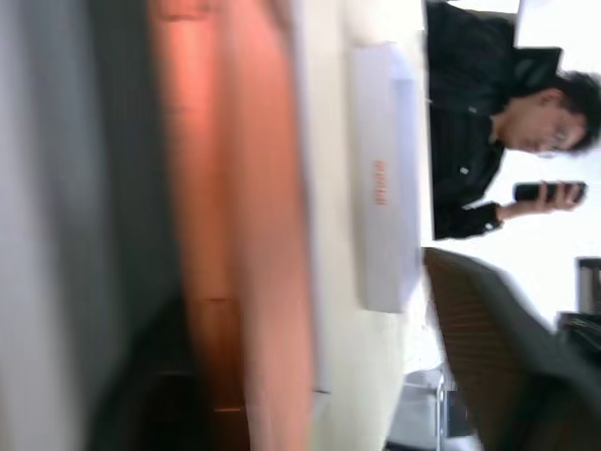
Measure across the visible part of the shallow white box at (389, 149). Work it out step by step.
Physical size ≈ 17.5 cm
Edge pixels: (387, 43), (393, 312)
Apparent size = sqrt((393 - 387)^2 + (312 - 43)^2) = 269 px
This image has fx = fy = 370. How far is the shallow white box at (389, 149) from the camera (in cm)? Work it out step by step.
Distance = focal length * physical size / apparent size = 370 * 17.5 / 269 = 24.1 cm
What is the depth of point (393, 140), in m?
0.236
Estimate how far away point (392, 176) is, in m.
0.239
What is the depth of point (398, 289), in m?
0.248
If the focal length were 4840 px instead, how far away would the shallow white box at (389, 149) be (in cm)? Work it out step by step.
Distance = focal length * physical size / apparent size = 4840 * 17.5 / 269 = 314.9 cm
